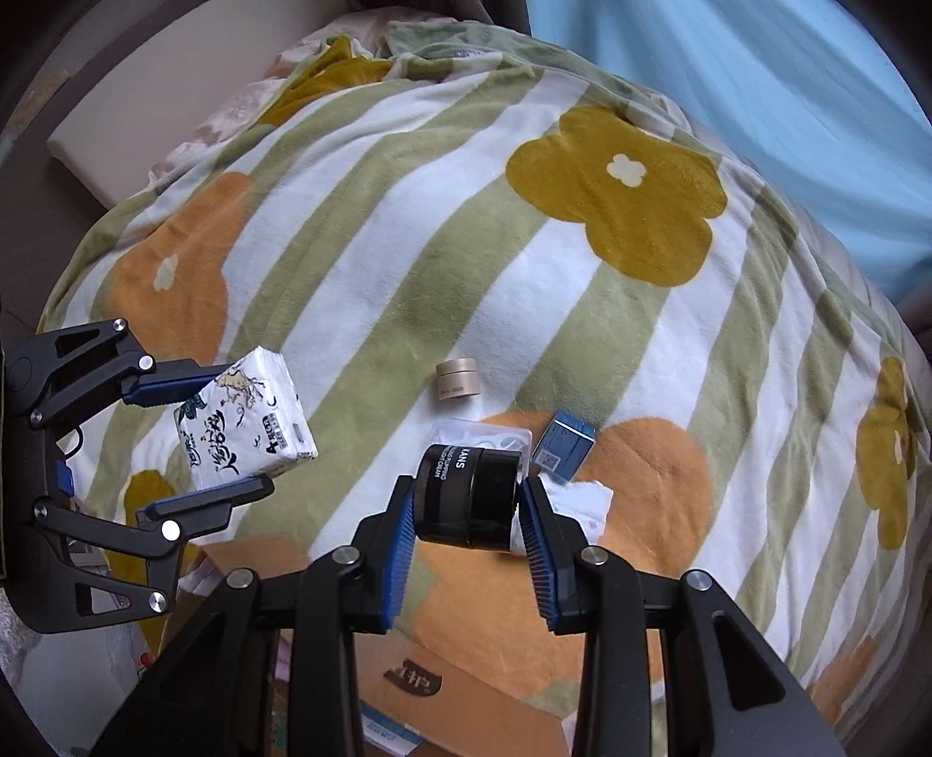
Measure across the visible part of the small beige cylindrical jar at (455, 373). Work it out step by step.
True size ≈ 3.0 cm
Opposite edges: (454, 359), (459, 397)
Size in the image = sqrt((459 - 454)^2 + (397 - 359)^2) = 38 px
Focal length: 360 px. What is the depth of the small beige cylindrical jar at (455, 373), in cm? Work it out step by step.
Depth = focal length * true size / size in the image = 360 * 3.0 / 38 = 28.4 cm
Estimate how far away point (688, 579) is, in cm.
6.1
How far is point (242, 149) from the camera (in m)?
0.306
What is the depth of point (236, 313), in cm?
29.7
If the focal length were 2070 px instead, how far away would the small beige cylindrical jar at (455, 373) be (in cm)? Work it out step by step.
Depth = focal length * true size / size in the image = 2070 * 3.0 / 38 = 163.4 cm
